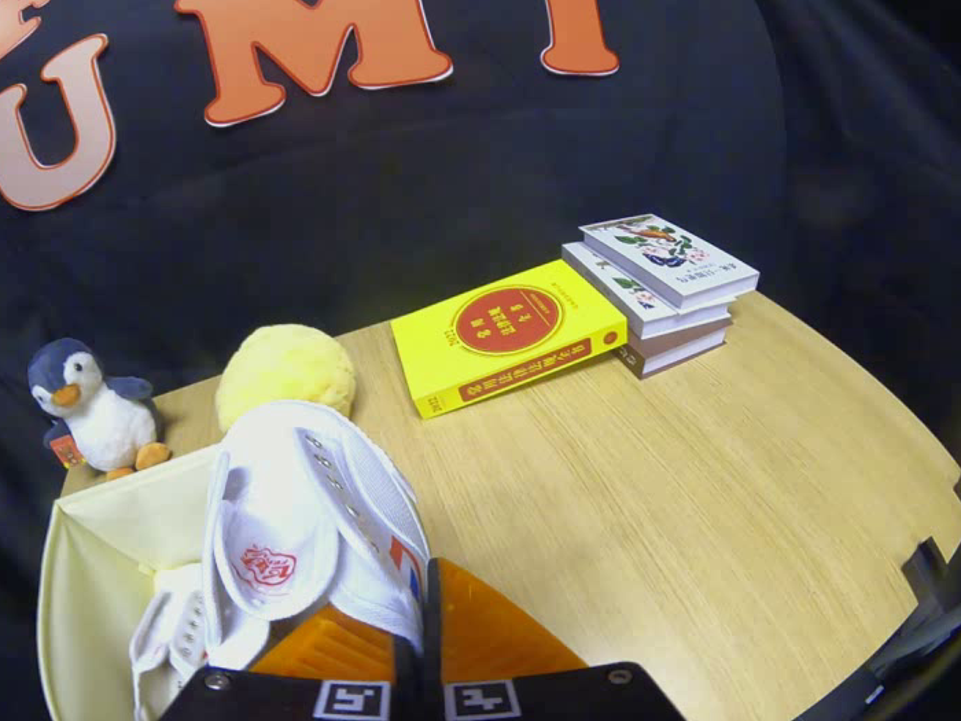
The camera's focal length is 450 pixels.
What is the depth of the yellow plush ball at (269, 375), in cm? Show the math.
Physical span ≈ 14.4 cm
Opposite edges: (220, 382), (351, 364)
Span in pixels = sqrt((351 - 220)^2 + (382 - 364)^2) = 132 px
Depth = focal length * physical span / span in pixels = 450 * 14.4 / 132 = 49.1 cm
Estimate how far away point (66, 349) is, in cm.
42.9
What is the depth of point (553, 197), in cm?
68.0
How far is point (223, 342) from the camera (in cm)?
75.3
